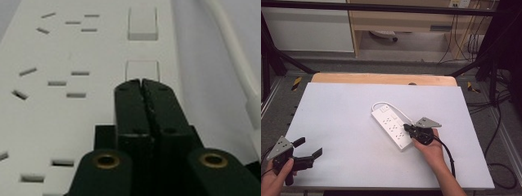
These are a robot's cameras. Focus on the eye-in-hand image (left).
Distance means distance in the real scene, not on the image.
The segment joining point <139, 143> and point <85, 46> has a length of 0.086 m.
Comparing how far point <121, 95> and point <85, 46> are from the camera, the nearer is point <121, 95>.
Of point <73, 100> and point <172, 109>, the lower depth value goes to point <172, 109>.
As far as I can tell, point <32, 107> is 0.126 m from the camera.
The real-world distance between point <32, 107> and point <172, 109> is approximately 0.063 m.
From point <73, 100> to point <121, 95> it is 0.038 m.
Between point <139, 143> and point <53, 178>, the one that lies farther from the camera is point <53, 178>.
